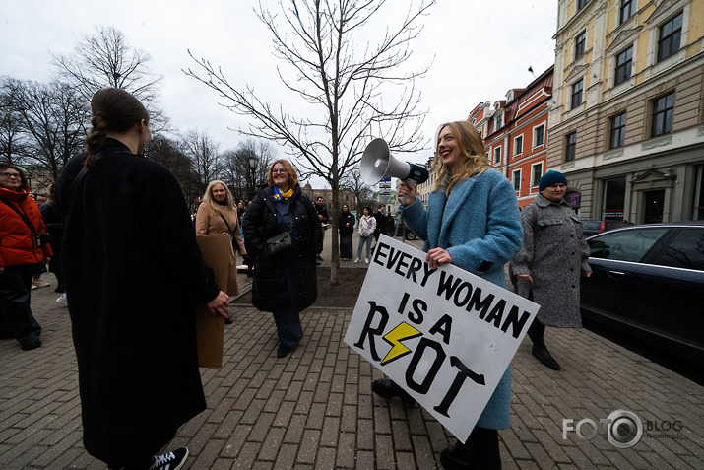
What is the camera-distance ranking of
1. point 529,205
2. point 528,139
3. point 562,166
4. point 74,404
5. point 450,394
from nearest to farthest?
point 450,394 < point 74,404 < point 529,205 < point 562,166 < point 528,139

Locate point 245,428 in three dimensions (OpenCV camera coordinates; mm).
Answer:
(-770, 1398, 2111)

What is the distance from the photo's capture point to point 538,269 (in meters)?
3.01

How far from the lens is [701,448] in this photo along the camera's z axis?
6.45ft

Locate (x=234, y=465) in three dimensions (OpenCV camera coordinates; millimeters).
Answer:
(-721, 1417, 1793)

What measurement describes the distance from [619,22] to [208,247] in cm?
2671

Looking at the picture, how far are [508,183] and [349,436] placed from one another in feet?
6.40

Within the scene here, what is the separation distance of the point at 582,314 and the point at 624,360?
3.25ft

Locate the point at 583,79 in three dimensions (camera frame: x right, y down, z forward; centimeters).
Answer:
(1611, -1083, 2030)

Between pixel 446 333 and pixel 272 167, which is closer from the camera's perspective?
pixel 446 333

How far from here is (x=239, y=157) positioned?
4041 centimetres

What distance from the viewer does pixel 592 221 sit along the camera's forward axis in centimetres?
1127

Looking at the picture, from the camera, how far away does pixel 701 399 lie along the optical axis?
2.52m

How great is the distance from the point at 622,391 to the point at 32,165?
1398 inches

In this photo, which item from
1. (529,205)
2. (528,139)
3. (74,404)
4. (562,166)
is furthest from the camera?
(528,139)

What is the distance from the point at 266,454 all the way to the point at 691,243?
171 inches

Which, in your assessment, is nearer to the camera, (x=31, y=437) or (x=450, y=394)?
(x=450, y=394)

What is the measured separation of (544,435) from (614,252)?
2.97 m

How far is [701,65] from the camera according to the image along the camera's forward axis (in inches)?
519

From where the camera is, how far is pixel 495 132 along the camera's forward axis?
33.4 m

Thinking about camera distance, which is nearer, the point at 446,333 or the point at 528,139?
the point at 446,333

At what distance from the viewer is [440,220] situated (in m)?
1.78

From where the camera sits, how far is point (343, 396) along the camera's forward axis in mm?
2486
